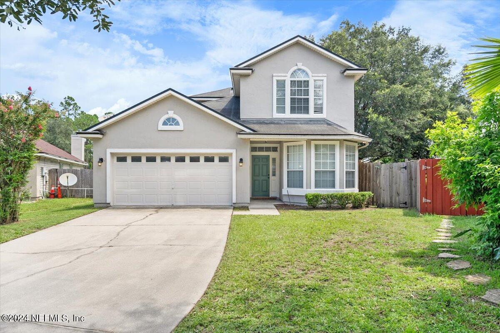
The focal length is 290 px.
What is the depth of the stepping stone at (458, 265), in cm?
460.9
